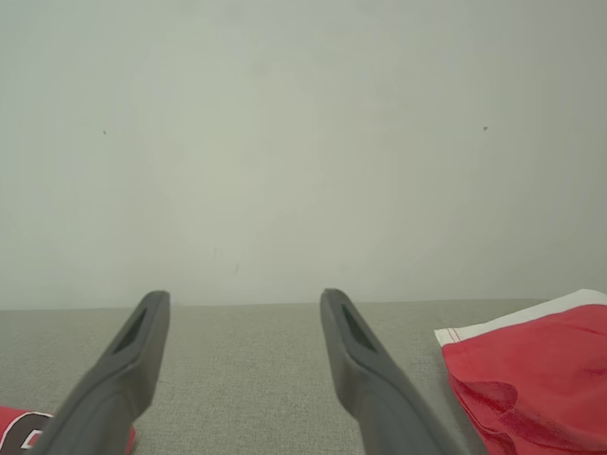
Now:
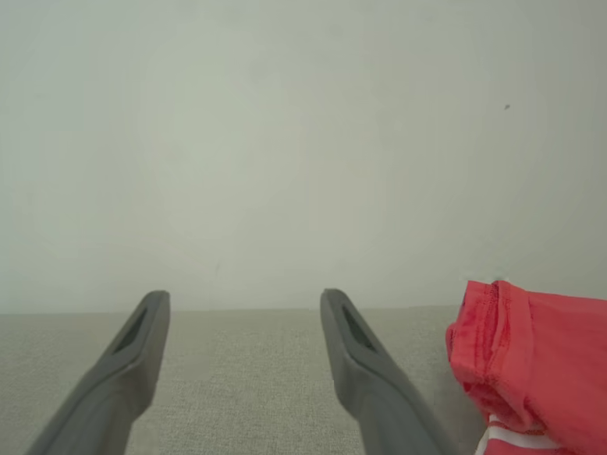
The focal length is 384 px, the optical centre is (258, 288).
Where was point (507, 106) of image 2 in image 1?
[481, 126]
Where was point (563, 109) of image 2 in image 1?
[530, 128]
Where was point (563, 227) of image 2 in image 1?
[536, 229]
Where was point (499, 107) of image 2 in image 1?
[475, 127]
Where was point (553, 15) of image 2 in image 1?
[519, 48]
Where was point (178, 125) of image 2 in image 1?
[199, 146]
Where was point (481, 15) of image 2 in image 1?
[457, 51]
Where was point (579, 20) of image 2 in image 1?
[541, 52]
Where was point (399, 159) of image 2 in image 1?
[390, 172]
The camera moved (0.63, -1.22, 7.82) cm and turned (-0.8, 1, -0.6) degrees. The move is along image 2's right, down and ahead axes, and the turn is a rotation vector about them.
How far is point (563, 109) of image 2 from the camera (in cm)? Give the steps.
Same point in image 1: (530, 128)
Lens distortion: too large to triangulate
Depth by eye ≈ 43.6 cm
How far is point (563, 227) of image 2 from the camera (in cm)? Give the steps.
Same point in image 1: (536, 229)
Lens distortion: too large to triangulate
Depth by eye ≈ 48.6 cm
